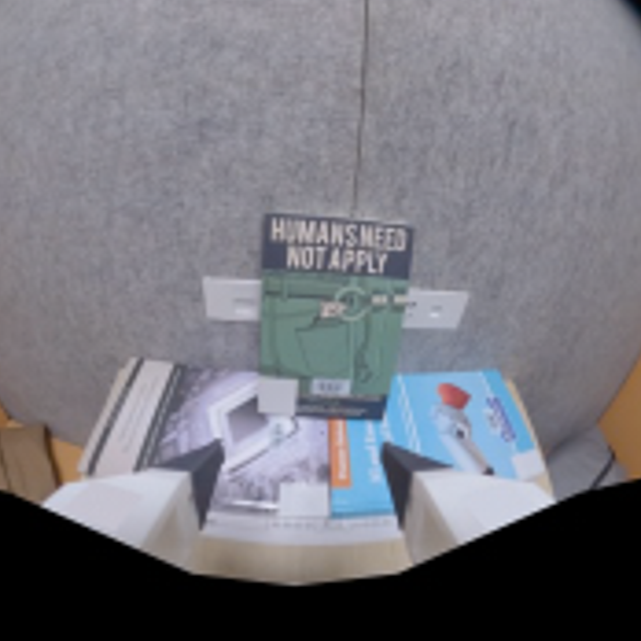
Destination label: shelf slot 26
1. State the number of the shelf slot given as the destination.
The destination is shelf slot 26.
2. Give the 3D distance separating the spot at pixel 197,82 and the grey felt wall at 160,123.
About 0.051 m.
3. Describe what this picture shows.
A gripper's two fingers reach toward several books in front of a grey fabric surface, with a green and dark book standing upright in the middle.
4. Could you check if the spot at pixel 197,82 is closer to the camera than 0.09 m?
No.
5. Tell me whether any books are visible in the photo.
Yes, there are.
